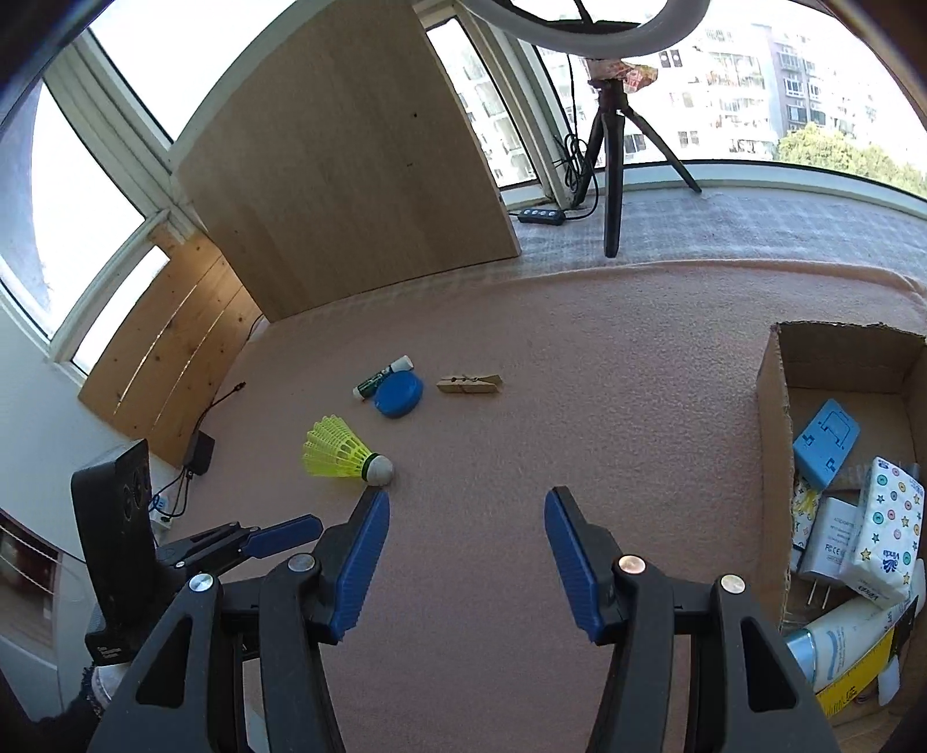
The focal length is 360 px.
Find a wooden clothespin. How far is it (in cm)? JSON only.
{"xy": [458, 383], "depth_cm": 31.5}
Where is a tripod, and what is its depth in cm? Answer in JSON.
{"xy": [613, 110], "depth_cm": 25.0}
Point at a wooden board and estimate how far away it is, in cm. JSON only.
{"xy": [339, 176], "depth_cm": 37.9}
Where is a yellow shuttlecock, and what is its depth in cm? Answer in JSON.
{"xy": [333, 450], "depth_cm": 29.4}
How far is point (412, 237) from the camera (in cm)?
42.6
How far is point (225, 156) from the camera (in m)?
0.376
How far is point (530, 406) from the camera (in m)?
0.283
